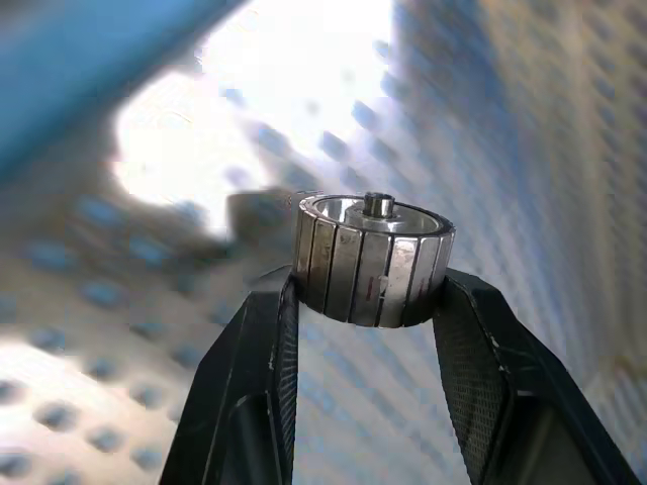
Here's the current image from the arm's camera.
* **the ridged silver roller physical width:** 3.3 centimetres
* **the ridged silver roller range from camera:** 7.8 centimetres
